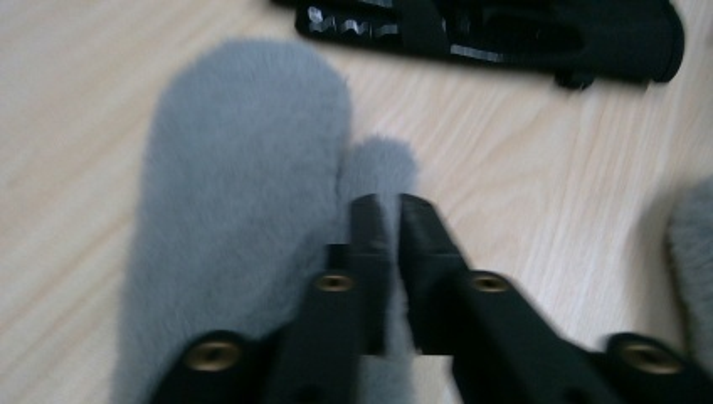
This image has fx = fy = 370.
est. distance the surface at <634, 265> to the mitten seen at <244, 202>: 162 millimeters
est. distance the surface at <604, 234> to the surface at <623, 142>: 53 millimeters
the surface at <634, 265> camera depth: 149 millimeters
